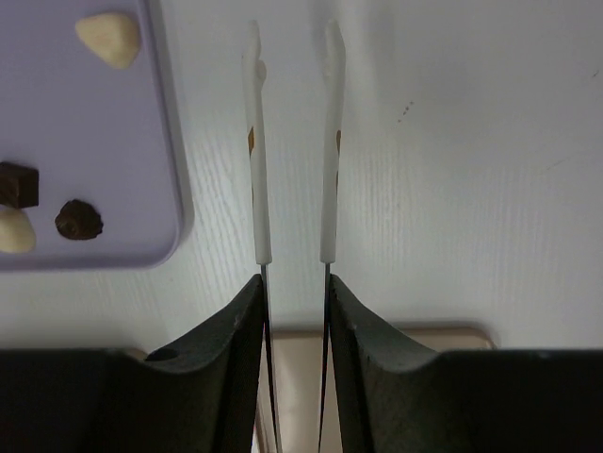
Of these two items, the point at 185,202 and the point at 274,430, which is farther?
the point at 274,430

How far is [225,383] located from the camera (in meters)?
0.070

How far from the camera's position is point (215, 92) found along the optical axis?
22.6cm

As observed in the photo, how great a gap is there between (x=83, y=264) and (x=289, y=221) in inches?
6.23

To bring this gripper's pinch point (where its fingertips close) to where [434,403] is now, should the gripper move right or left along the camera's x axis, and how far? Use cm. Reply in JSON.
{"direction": "right", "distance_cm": 1.7}

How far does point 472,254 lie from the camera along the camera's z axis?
0.249 metres

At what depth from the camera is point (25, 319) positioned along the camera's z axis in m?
0.297

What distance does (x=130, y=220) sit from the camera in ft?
0.844

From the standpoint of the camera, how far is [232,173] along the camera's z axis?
0.243 m

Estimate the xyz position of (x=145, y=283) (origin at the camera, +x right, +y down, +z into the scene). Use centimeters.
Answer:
(-11.6, 4.2, 27.7)

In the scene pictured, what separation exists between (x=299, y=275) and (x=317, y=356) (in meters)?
0.070

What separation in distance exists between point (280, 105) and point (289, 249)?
96 mm

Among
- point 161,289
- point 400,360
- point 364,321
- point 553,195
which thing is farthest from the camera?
point 161,289

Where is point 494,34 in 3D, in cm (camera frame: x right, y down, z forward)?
(10.9, -10.8, 20.5)

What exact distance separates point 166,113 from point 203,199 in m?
0.059

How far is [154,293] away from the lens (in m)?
0.279

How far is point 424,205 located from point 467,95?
7.0 centimetres

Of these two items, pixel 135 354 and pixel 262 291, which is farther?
pixel 135 354

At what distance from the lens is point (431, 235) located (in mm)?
247

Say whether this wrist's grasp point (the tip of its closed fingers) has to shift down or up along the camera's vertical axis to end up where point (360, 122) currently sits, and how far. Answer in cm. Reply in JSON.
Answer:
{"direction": "up", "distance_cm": 8.5}

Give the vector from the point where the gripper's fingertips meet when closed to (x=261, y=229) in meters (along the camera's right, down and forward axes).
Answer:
(-0.024, -0.019, 0.098)

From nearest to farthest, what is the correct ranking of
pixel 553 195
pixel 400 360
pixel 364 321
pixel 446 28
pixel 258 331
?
pixel 400 360 → pixel 364 321 → pixel 258 331 → pixel 446 28 → pixel 553 195

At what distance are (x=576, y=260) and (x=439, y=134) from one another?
0.129 m

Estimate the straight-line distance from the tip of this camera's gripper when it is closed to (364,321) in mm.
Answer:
57

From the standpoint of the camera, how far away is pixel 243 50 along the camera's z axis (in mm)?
216

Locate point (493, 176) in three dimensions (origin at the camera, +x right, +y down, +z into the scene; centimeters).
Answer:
(12.2, -3.2, 23.1)

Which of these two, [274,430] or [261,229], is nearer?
[261,229]
